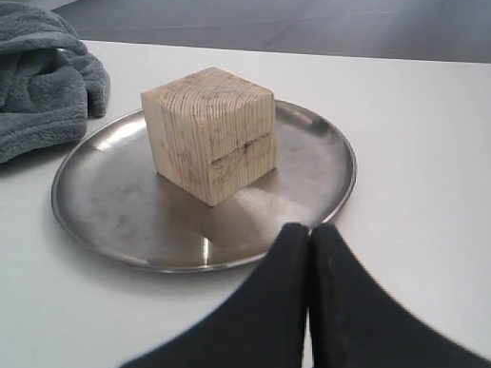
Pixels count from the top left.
(1) Ignore everything else; how wide is the cube?
Solution: 11.3 centimeters
(2) Now find how far the plate at pixel x=121, y=209 is from the cube at pixel x=210, y=119.
Solution: 11.1 centimeters
(3) How far does the camera sit from the cube?
Solution: 36.0 centimeters
(4) depth check: the towel vs the plate, which is farther
Solution: the towel
